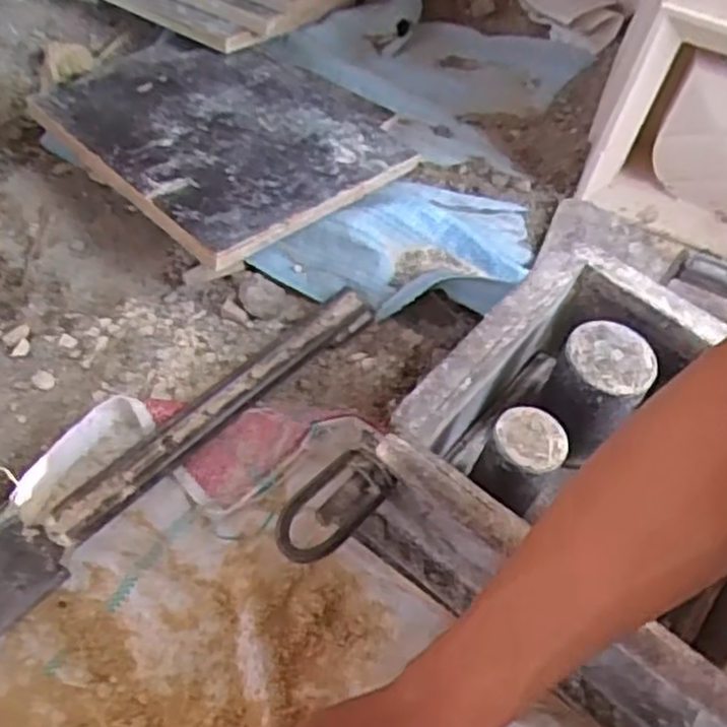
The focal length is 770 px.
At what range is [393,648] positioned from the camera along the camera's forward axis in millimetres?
483

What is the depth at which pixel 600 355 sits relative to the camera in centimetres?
49.3

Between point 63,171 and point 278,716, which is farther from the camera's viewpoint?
point 63,171

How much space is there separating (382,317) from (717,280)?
27.8cm

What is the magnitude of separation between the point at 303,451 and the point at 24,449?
0.637 feet

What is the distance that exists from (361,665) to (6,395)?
0.318 metres

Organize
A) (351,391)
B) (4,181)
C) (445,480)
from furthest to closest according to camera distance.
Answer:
(4,181)
(351,391)
(445,480)

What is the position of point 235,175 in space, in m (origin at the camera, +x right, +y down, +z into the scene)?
(-0.106, -0.155, 0.633)

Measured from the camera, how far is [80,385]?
1.882 feet

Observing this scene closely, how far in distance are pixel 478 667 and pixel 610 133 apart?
0.501 metres

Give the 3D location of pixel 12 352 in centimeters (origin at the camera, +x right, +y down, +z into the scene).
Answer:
(-26.7, -0.8, 58.4)

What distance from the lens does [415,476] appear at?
42.0 centimetres

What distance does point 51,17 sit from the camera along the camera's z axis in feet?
2.641

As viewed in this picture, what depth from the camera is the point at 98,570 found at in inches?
19.20

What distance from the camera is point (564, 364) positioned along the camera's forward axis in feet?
1.619

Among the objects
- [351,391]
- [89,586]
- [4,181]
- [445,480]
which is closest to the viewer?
[445,480]

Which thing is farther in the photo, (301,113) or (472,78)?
(472,78)

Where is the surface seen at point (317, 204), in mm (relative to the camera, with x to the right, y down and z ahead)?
(-38, -130, 629)

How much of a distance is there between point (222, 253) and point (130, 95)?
0.208 meters

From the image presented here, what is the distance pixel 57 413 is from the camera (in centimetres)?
55.6

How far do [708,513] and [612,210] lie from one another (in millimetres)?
483

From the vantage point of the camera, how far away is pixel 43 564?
47.1 cm

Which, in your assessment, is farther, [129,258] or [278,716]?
[129,258]
